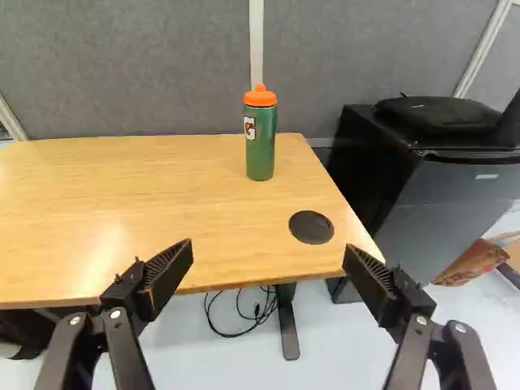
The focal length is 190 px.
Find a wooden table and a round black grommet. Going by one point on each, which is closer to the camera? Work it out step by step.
Wooden table: at (147, 196), depth ≈ 46.9 cm
Round black grommet: at (310, 228), depth ≈ 41.2 cm
Depths: 41.2 < 46.9
Closer: round black grommet
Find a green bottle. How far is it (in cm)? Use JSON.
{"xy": [260, 146], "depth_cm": 46.5}
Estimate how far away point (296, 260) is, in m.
0.354
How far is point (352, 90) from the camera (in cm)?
75.1
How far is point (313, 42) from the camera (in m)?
0.638
